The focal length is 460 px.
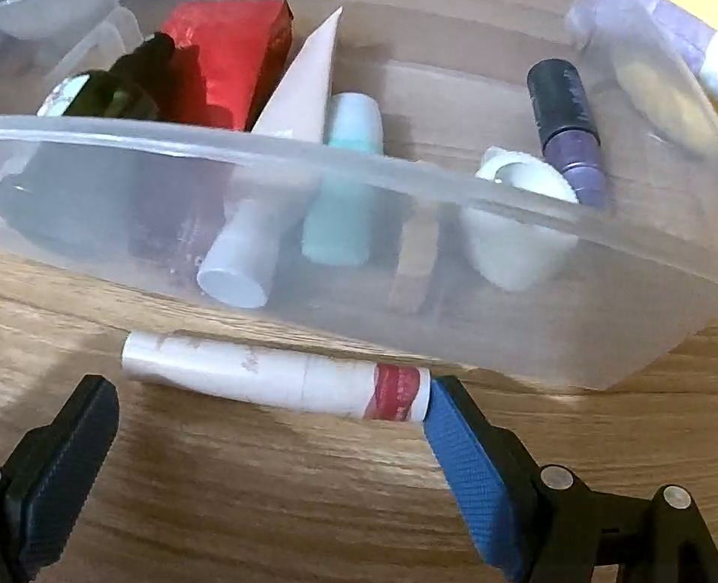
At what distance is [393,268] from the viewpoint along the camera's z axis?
0.097 meters

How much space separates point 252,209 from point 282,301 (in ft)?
0.137

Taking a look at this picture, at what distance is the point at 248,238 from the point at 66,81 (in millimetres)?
99

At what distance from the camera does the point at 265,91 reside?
0.570 ft

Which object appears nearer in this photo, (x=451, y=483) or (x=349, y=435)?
(x=451, y=483)

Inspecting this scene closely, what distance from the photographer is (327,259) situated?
9.9cm

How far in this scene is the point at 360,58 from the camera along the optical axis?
0.208 meters

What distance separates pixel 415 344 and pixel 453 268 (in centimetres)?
4.4

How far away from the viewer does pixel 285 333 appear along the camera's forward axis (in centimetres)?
13.8

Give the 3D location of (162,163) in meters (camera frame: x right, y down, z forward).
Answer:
(-0.035, -0.024, 0.077)

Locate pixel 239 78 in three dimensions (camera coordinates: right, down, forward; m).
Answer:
(-0.044, -0.084, 0.164)

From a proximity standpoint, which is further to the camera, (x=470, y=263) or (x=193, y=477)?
(x=193, y=477)

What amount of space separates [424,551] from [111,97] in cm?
16.5

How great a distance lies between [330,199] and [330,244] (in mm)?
16

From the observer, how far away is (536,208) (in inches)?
2.79

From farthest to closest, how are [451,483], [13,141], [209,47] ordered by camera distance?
[209,47] > [451,483] > [13,141]

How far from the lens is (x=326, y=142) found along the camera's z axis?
15.5 cm

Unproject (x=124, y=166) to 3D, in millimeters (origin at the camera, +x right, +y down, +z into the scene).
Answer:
(-45, -24, 79)

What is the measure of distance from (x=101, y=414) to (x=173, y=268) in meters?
0.045

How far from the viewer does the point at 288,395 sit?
113 mm

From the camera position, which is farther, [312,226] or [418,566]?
[418,566]

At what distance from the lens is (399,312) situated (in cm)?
11.5

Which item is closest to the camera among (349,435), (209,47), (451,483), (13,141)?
(13,141)
